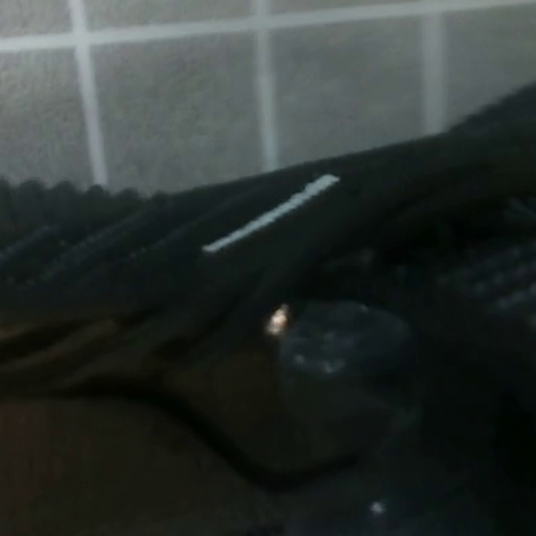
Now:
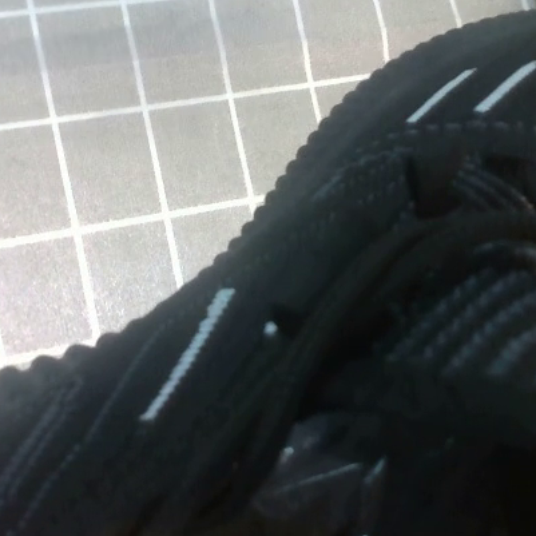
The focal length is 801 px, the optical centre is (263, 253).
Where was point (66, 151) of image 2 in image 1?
out of view
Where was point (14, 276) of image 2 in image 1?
out of view
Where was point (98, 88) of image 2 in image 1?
out of view
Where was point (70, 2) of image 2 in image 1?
out of view
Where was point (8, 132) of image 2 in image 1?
out of view
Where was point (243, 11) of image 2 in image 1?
out of view
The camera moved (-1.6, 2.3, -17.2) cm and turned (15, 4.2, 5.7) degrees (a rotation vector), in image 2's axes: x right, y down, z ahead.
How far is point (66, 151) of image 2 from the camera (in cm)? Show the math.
In image 1: out of view, so can't triangulate
Estimated depth ~ 34.8 cm
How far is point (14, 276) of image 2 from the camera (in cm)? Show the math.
In image 1: out of view, so can't triangulate
Estimated depth ~ 33.9 cm
